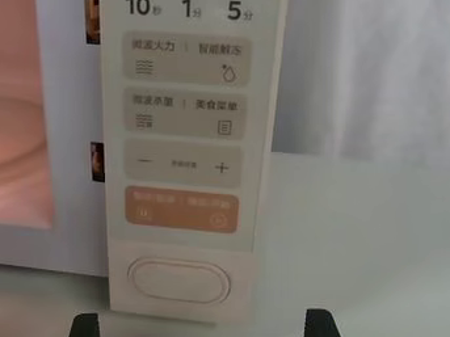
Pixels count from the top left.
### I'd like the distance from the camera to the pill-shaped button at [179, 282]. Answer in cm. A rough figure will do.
Roughly 29 cm from the viewpoint.

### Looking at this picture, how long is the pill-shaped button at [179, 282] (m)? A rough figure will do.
Looks like 0.06 m.

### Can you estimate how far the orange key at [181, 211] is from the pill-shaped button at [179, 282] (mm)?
Close to 46 mm.

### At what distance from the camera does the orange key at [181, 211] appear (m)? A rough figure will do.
Depth: 0.27 m.

